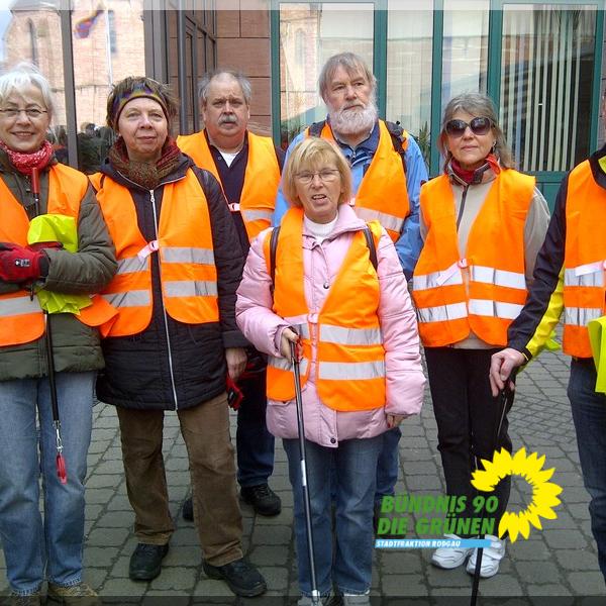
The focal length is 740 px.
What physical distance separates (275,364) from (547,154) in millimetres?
9456

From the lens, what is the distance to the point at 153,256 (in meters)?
3.12

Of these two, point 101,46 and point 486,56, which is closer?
point 101,46

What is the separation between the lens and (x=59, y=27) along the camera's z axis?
6.72m

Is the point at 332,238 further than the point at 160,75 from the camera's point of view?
No

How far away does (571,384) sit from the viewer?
9.27 feet

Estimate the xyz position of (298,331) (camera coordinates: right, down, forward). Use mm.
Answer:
(-18, 113, 2877)

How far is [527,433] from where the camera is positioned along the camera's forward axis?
17.3ft

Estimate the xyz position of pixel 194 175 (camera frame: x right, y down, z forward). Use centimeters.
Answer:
(-48, -56, 322)

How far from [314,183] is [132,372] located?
1.12 meters

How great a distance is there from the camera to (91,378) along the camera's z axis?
3.06m

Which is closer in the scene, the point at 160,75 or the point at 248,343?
the point at 248,343

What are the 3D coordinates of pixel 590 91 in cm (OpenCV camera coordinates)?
(425, -313, 1088)

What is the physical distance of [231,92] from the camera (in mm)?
3678

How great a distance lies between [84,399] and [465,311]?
1.65 meters

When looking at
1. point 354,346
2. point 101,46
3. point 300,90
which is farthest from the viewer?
point 300,90

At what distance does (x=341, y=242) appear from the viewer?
2.90 metres

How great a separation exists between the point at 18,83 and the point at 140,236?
0.76m

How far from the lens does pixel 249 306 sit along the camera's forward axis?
3035 millimetres

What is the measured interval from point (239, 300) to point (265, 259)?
0.21 metres

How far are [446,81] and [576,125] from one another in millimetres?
2168

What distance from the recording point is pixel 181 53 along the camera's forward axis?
27.8ft

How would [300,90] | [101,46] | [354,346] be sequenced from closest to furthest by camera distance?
1. [354,346]
2. [101,46]
3. [300,90]
